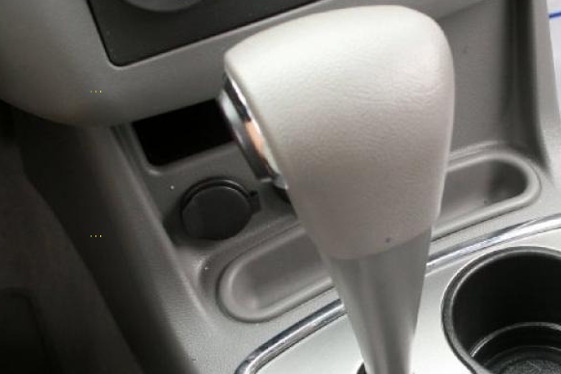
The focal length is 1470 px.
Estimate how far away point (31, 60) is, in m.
0.609
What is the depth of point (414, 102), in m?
0.509
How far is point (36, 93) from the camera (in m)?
0.623
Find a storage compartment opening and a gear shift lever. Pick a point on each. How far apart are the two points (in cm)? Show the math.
Storage compartment opening: pixel (306, 270), depth ≈ 74.3 cm
Gear shift lever: pixel (356, 160), depth ≈ 50.5 cm
Offset across the image ≈ 4.9 cm
Depth offset = 74.3 − 50.5 = 23.8 cm
Distance = √(offset across the image² + depth offset²) = √(4.9² + 23.8²) = 24.3 cm
